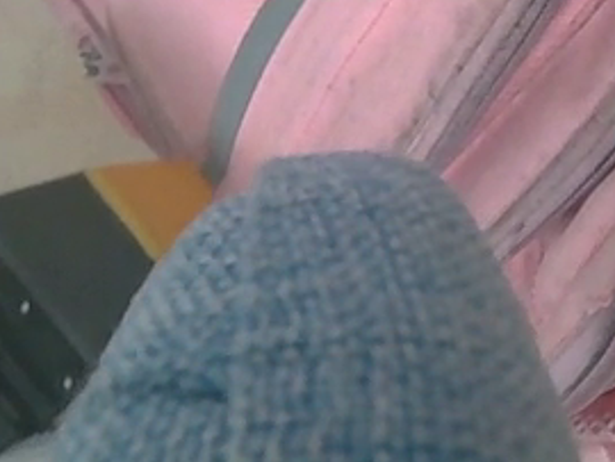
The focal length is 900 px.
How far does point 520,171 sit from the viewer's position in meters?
0.189

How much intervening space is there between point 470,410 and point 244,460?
15mm

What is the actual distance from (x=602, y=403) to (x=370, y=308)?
18.2 centimetres

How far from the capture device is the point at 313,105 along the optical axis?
0.227 meters

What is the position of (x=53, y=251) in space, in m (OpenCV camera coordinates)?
(-0.073, 0.006, 0.267)

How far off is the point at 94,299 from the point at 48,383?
0.029m

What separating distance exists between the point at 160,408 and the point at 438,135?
0.147m

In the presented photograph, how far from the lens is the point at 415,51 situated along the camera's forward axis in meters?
0.196

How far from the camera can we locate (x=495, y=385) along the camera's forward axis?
0.061 metres

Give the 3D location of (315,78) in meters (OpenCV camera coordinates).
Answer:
(0.002, -0.038, 0.223)

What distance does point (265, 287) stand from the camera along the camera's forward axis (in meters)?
0.065

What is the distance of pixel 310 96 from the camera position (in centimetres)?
22.7

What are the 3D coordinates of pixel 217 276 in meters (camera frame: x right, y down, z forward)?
(-0.007, 0.003, 0.067)

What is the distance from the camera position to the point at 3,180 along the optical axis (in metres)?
0.747

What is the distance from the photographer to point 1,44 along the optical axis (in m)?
0.667

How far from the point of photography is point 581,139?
0.581 feet

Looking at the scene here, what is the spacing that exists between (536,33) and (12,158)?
0.596 m
